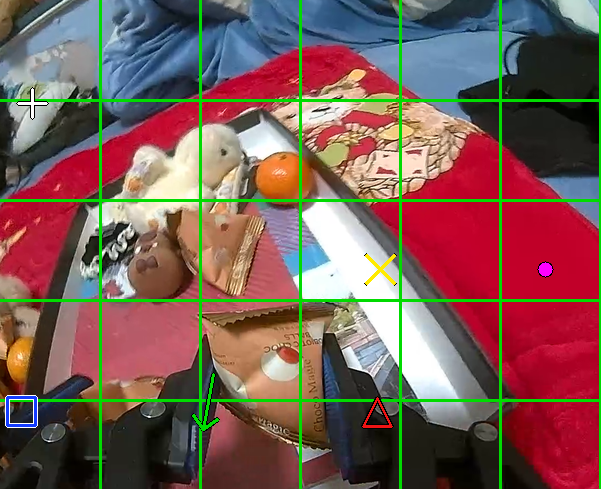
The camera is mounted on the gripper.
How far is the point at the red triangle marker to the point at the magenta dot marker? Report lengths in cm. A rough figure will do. About 13 cm, straight-line.
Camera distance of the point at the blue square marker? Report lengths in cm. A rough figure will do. The camera is 10 cm from the point at the blue square marker.
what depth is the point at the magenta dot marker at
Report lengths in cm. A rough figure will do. I'd say 14 cm.
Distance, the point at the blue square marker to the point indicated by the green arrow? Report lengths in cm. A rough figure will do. Around 11 cm.
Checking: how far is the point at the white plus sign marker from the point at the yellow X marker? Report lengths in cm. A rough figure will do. Roughly 126 cm.
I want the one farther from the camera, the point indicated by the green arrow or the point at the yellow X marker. The point at the yellow X marker is farther.
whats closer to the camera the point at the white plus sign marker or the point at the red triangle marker The point at the red triangle marker is closer to the camera.
